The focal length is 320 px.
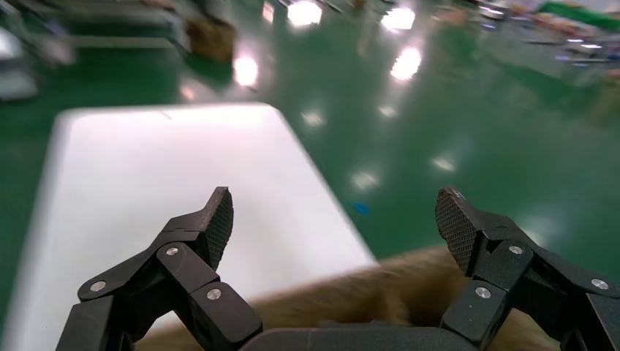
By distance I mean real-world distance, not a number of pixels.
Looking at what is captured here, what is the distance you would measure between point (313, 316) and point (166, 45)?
2670mm

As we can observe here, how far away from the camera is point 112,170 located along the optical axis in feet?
2.28

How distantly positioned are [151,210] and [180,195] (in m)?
0.07

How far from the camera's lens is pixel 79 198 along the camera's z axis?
62.1cm

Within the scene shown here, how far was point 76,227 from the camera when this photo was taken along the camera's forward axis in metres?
0.57

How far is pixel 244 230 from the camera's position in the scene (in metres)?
0.64

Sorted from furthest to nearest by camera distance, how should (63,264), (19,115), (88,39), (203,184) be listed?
(88,39), (19,115), (203,184), (63,264)

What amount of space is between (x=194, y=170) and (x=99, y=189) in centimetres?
19.3

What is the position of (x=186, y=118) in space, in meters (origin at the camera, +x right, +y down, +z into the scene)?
(-0.354, -0.171, 0.895)

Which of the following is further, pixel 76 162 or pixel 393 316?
pixel 76 162

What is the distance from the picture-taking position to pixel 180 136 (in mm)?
830

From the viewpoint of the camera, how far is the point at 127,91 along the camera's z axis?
6.329 ft

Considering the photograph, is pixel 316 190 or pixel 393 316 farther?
pixel 316 190

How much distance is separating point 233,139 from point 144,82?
1543 mm

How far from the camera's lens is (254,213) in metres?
0.68

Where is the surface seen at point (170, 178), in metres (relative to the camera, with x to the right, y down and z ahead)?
(-0.315, 0.000, 0.709)

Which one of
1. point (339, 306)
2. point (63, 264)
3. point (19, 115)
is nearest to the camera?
point (339, 306)

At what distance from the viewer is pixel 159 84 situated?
203.9 centimetres

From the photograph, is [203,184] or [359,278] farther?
[203,184]

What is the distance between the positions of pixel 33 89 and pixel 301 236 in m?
2.00

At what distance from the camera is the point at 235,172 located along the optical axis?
76.1cm

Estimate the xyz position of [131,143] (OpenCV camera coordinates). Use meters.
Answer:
(-0.438, -0.086, 0.772)

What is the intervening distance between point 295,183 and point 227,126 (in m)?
0.29
